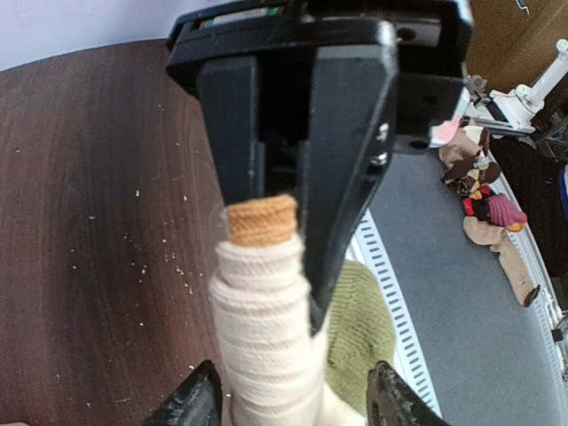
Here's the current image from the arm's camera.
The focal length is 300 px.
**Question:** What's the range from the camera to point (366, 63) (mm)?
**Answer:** 63 millimeters

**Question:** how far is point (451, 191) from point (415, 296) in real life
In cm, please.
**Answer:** 23.7 centimeters

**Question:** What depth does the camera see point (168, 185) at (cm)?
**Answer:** 36.8 centimeters

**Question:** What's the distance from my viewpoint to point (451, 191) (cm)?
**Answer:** 51.1 centimeters

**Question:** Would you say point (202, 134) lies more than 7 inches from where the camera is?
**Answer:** Yes

